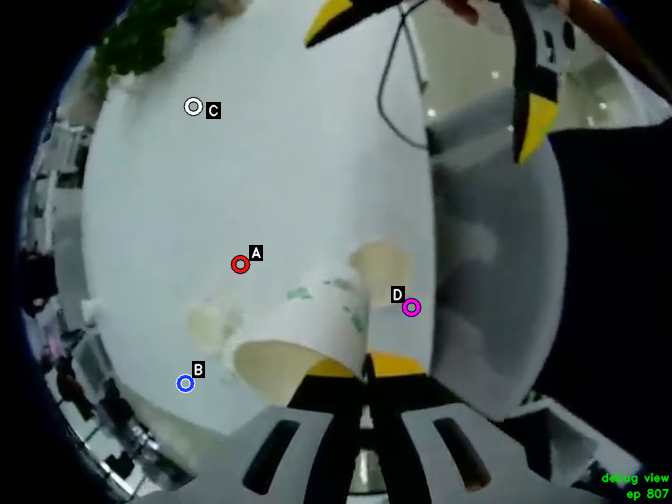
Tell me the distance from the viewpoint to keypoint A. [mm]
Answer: 308 mm
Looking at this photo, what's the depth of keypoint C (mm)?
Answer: 270 mm
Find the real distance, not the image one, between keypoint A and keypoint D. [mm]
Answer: 268 mm
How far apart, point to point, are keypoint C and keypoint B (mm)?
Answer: 619 mm
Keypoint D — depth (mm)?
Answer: 331 mm
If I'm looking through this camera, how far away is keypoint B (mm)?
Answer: 361 mm
